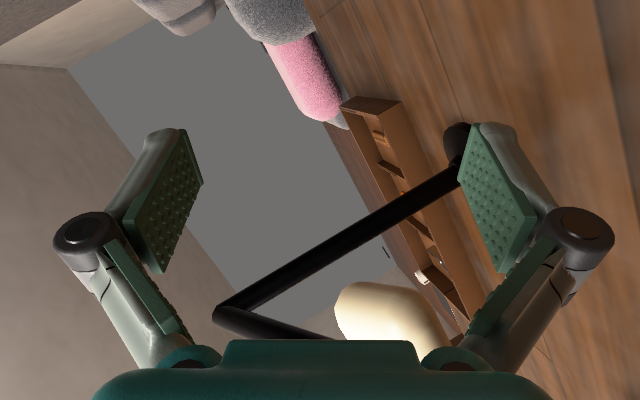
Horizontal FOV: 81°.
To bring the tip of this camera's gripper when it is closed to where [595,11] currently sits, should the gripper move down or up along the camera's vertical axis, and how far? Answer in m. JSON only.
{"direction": "up", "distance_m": 0.064}

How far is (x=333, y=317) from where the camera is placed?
24.309 feet

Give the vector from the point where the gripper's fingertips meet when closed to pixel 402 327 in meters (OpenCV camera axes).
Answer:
(0.033, 0.072, 0.026)

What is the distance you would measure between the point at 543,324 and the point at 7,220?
12.248 ft

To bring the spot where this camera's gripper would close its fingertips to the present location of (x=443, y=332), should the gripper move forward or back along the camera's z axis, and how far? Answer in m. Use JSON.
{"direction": "forward", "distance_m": 0.038}

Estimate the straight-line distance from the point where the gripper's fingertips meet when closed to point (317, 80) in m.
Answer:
1.304

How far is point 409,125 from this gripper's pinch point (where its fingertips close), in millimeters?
316

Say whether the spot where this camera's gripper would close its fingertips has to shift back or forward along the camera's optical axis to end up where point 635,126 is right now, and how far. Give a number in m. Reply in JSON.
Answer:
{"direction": "forward", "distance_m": 0.037}

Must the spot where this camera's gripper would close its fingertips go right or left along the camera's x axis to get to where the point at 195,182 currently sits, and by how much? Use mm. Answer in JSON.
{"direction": "left", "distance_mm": 48}

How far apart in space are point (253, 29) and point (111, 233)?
3.413 feet

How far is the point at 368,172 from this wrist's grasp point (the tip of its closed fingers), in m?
5.106

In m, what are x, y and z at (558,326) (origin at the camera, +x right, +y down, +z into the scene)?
(0.231, 0.122, 0.362)

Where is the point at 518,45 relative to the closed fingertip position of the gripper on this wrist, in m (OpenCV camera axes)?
(0.110, -0.070, 0.076)

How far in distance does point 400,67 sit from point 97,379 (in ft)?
11.140

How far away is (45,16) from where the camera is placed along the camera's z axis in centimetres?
318.9

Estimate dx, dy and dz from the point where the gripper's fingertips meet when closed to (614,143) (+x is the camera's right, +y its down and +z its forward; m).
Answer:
(0.145, -0.011, 0.053)

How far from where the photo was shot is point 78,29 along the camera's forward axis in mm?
4293

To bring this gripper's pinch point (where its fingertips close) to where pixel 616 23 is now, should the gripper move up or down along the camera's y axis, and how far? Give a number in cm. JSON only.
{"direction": "up", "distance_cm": 5.6}

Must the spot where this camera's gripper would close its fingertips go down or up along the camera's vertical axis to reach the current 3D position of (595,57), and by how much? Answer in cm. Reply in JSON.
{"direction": "up", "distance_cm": 4.9}

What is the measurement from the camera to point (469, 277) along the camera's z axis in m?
0.510
